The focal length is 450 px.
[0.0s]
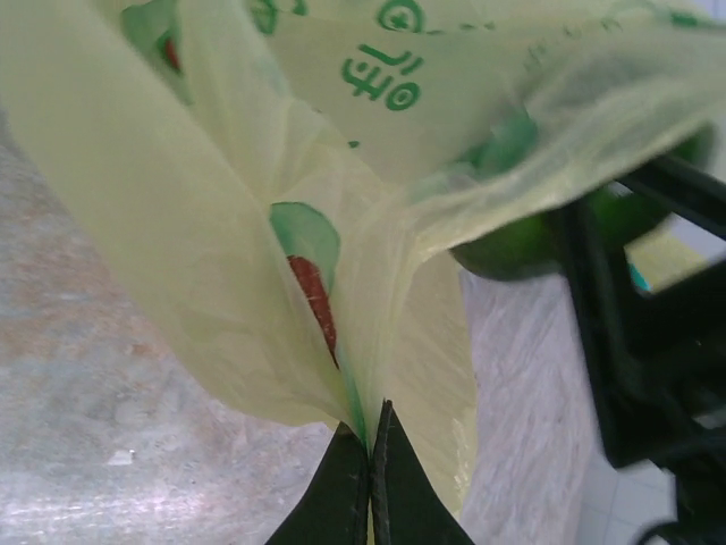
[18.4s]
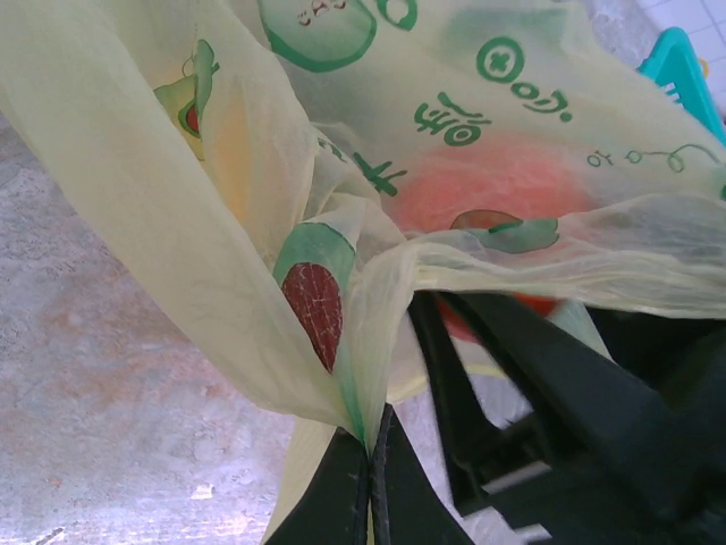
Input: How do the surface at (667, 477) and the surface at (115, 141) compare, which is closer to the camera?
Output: The surface at (667, 477)
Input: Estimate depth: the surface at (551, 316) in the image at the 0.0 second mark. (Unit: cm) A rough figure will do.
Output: 54 centimeters
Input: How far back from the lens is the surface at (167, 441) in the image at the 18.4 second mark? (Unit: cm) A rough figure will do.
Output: 23 centimeters
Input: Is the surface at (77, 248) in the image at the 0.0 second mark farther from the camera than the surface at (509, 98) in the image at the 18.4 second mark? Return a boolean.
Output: True
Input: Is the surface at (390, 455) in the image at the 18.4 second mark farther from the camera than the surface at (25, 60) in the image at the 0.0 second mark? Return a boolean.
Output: False
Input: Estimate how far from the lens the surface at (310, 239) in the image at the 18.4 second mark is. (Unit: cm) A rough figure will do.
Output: 11 centimeters
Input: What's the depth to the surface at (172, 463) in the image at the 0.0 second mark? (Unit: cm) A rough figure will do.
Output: 24 centimeters
